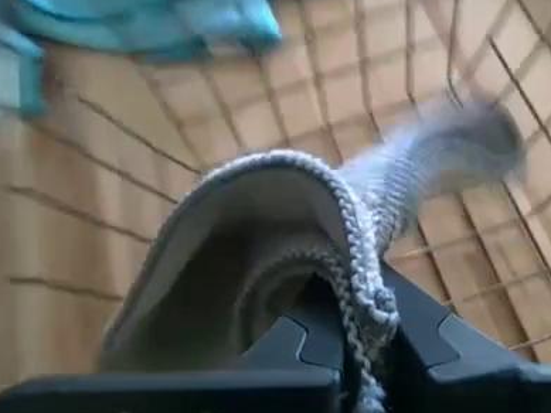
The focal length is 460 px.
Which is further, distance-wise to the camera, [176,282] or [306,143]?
[306,143]

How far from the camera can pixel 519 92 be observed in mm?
253

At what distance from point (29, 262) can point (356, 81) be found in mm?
214

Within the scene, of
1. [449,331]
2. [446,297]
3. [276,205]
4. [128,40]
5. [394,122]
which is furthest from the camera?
[128,40]

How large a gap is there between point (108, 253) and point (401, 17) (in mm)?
228

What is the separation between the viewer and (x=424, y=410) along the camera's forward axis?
0.059m

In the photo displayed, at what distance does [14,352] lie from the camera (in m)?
0.246

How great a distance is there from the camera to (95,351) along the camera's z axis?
0.239m

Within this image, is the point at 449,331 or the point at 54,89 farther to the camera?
the point at 54,89

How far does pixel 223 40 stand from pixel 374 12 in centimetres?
10.0

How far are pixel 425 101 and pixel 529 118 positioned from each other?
2.28 inches

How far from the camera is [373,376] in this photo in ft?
0.230

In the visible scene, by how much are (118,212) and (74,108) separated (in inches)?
3.34

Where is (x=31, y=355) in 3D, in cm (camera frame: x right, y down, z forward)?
(-12.4, 7.6, 24.4)

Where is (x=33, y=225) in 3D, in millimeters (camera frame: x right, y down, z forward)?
(-139, 11, 274)

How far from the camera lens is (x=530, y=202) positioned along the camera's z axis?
0.749ft

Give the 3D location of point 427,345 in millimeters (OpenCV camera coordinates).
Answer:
(22, 20, 64)

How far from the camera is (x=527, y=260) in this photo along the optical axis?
0.218 m

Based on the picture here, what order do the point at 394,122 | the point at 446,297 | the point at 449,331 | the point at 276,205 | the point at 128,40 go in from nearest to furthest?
the point at 449,331, the point at 276,205, the point at 446,297, the point at 394,122, the point at 128,40

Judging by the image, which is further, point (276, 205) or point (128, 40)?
point (128, 40)

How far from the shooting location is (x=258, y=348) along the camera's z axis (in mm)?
65

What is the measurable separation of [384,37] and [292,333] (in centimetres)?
25.7

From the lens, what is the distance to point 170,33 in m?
0.301
